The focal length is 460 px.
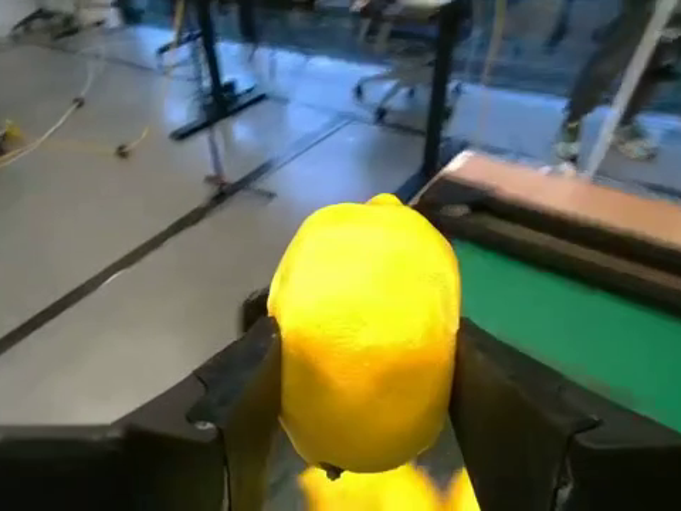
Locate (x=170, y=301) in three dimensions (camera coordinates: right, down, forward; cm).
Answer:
(-59.4, 16.1, 157.6)

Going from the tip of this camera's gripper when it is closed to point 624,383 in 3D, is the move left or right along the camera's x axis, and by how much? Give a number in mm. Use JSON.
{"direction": "right", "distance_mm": 185}

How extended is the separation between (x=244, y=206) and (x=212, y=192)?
0.210 meters

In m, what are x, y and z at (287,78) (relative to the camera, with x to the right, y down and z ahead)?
(-0.377, -1.234, 3.204)

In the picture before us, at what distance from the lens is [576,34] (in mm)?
2726

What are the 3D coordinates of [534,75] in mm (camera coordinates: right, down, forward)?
(1204, -1120, 2920)

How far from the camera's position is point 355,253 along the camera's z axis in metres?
0.102

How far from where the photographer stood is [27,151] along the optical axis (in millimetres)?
2460

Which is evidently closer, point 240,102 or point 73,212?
point 73,212

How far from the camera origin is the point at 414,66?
2655 mm

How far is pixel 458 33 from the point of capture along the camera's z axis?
5.829 feet

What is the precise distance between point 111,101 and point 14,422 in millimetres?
2370

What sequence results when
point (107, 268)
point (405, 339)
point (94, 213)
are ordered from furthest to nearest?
point (94, 213)
point (107, 268)
point (405, 339)

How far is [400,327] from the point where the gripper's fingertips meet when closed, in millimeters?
19

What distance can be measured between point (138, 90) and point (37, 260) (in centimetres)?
179.9

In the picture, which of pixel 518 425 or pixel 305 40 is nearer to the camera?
pixel 518 425

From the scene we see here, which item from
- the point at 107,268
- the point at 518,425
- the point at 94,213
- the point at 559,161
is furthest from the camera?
the point at 559,161

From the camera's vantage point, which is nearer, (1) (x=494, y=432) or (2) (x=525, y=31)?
(1) (x=494, y=432)

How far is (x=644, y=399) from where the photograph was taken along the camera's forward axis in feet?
0.997

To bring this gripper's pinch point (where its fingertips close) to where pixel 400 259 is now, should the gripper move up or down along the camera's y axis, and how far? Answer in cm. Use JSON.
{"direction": "up", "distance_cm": 2.0}

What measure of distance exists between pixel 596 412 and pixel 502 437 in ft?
0.050

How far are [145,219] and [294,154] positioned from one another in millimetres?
825

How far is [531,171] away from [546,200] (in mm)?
66

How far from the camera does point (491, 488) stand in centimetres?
7.9

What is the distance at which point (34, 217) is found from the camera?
1.969 metres

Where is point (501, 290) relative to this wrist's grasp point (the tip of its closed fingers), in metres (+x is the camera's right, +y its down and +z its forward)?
(0.127, 0.008, 0.273)

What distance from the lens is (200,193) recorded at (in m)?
2.096
